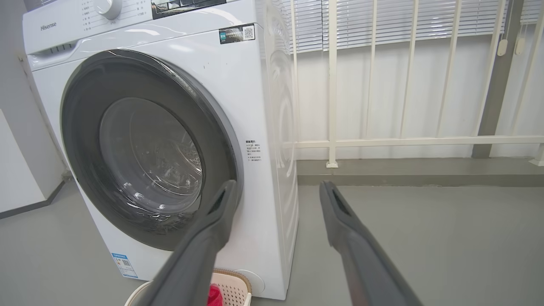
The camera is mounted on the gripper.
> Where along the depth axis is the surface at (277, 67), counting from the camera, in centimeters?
50.2 cm
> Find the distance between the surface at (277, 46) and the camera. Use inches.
20.4 in
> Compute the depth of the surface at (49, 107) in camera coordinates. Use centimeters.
51.6 cm
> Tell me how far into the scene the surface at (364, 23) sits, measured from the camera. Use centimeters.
106.1 cm
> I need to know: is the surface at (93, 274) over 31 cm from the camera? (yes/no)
Yes
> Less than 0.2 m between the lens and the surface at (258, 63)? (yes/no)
No
